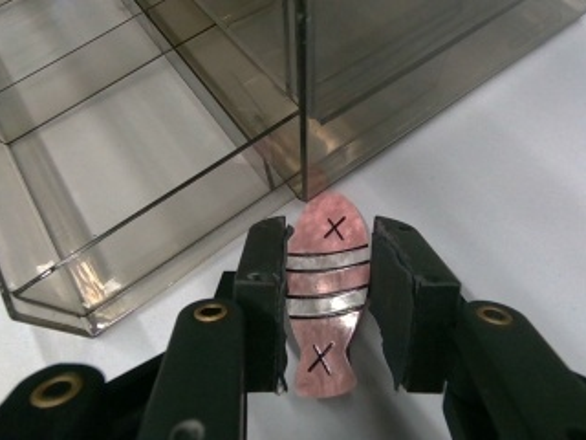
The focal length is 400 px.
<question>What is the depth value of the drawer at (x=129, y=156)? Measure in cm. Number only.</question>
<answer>13.2</answer>
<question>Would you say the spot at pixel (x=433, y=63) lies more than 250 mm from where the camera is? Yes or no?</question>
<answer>no</answer>
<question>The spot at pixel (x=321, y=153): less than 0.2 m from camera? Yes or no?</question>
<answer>yes</answer>
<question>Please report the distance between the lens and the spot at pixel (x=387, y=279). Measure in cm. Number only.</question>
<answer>8.2</answer>
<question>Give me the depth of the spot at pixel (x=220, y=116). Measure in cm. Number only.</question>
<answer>13.6</answer>
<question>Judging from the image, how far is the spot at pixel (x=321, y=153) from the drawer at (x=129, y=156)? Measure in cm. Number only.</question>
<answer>6.9</answer>
